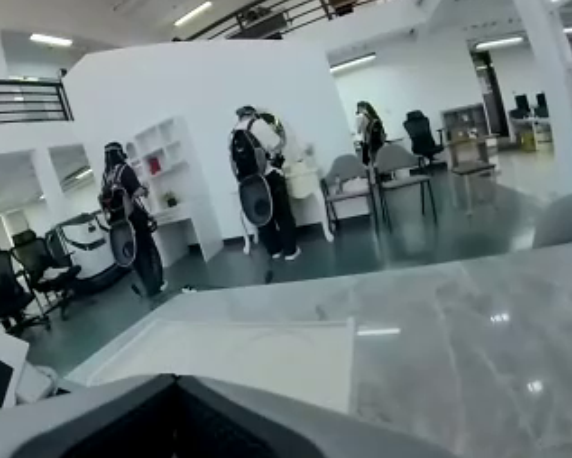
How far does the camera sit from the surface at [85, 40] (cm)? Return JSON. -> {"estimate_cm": 410.6}
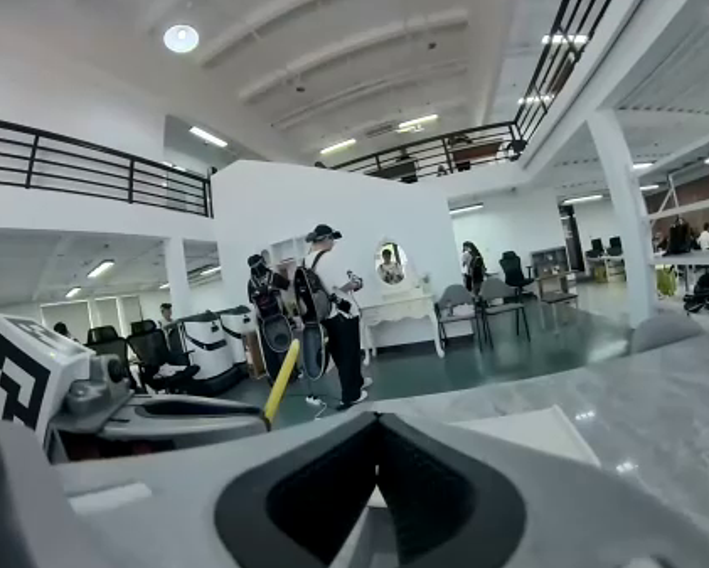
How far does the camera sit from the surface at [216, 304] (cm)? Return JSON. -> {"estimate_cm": 620.2}
